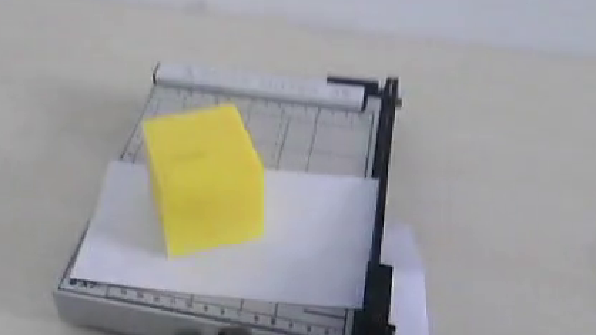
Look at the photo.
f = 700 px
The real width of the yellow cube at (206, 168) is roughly 6.6 cm.
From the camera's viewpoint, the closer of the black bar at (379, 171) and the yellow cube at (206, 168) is the yellow cube.
